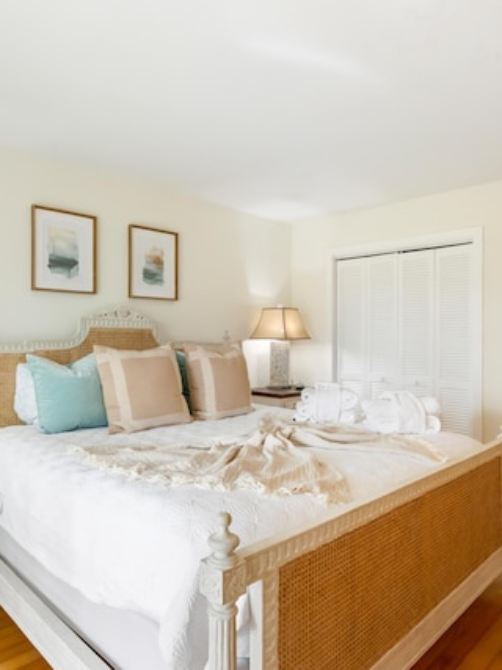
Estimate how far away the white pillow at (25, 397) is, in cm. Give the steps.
Edge pixels: (25, 362), (25, 423)
Physical size ≈ 34.2 cm
Apparent size = 423 − 362 = 61 px
Focal length ≈ 490 px
Depth = focal length × physical size ÷ apparent size = 490 × 34.2 ÷ 61 = 274.7 cm
